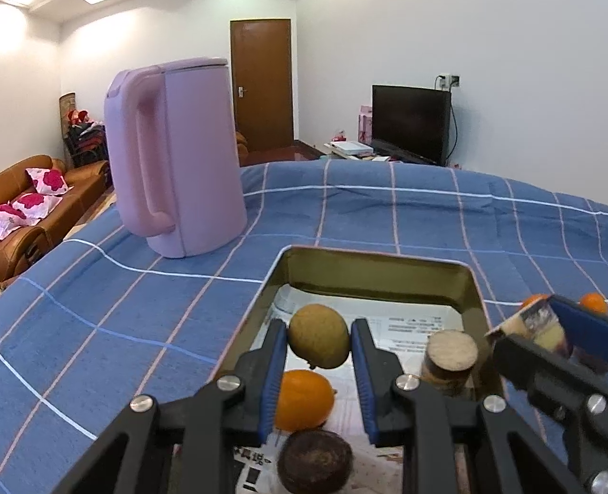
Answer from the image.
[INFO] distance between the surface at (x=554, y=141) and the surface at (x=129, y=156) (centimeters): 143.4
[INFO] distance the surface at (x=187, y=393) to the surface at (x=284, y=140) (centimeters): 441.6
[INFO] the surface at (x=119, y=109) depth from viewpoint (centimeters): 18.0
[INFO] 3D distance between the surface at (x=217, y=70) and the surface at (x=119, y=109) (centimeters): 11.8
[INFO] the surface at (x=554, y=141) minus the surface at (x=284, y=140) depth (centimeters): -338.0
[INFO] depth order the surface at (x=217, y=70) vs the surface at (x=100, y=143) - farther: surface at (x=100, y=143)
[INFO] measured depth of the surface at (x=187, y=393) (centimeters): 15.9
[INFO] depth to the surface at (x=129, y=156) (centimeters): 20.1
